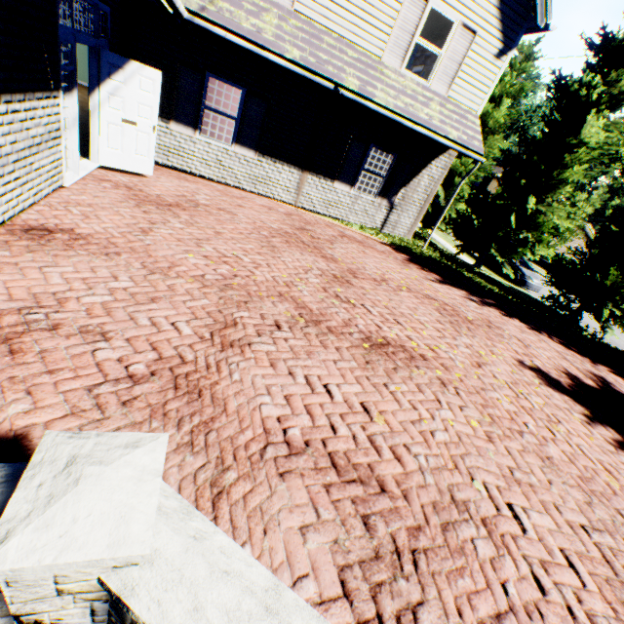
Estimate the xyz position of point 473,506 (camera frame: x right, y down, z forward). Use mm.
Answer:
(1480, 1784, 2861)

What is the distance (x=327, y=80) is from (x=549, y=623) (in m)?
9.72

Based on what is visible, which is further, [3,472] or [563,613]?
[563,613]

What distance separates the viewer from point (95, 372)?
284 centimetres

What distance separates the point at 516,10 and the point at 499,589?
13.0 meters

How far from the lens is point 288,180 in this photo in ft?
32.8

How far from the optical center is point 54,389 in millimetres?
2590

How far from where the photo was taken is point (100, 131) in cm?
681

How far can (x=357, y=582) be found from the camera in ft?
6.70

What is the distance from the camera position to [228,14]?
6.83 m

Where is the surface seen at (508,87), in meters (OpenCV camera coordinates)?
(10.51, -12.02, 16.69)

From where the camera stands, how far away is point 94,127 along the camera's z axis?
6.75 m

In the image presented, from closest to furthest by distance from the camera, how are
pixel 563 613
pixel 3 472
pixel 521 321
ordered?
pixel 3 472 < pixel 563 613 < pixel 521 321

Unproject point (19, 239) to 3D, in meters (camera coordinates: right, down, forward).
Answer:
(-3.88, -0.96, 4.13)

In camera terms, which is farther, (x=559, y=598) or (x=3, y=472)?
(x=559, y=598)

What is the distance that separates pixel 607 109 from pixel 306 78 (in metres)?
13.7

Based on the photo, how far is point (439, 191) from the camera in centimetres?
1872

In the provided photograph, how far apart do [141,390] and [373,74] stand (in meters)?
9.55

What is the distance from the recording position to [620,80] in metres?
12.2

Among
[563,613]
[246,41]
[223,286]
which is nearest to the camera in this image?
[563,613]

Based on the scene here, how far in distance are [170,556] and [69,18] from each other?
24.6 ft

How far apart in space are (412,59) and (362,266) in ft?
40.7

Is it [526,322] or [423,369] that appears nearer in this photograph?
[423,369]
